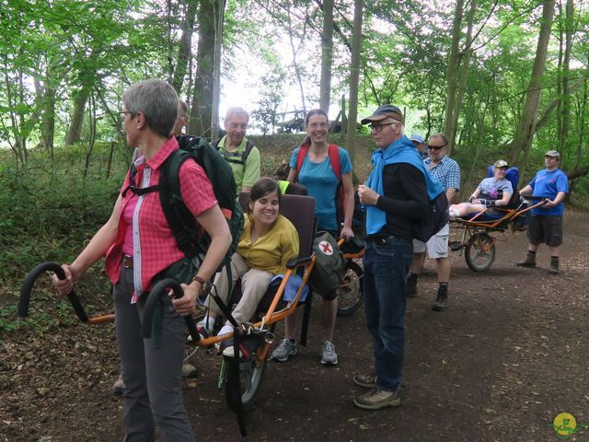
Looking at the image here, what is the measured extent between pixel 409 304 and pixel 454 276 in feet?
6.93

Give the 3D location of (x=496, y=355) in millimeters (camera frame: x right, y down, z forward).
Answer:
(1960, 1308, 4875)

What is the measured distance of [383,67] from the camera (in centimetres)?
1789

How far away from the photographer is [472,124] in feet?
58.1

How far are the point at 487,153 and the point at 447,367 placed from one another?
1736 centimetres

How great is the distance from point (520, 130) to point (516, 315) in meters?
13.0

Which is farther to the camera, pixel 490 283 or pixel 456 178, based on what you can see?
pixel 490 283

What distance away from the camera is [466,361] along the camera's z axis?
186 inches

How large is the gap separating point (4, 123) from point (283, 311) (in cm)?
461

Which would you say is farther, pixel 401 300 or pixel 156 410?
pixel 401 300

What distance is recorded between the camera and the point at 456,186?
6559 mm

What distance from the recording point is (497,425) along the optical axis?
354cm

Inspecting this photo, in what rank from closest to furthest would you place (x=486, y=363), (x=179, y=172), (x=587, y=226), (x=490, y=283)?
(x=179, y=172), (x=486, y=363), (x=490, y=283), (x=587, y=226)

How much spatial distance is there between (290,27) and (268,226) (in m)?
10.5

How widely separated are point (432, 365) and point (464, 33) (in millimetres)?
12196

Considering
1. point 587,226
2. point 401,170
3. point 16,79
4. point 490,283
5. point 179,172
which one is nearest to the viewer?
point 179,172

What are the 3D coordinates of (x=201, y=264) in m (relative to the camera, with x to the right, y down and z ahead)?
(-0.41, 0.19, 2.20)

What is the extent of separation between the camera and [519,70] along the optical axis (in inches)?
658

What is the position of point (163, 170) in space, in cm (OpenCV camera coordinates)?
(-57, -22, 217)

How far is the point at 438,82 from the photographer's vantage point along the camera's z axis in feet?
55.3

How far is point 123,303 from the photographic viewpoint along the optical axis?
2389 mm

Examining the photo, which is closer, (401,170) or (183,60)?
(401,170)

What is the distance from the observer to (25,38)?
5.70 meters
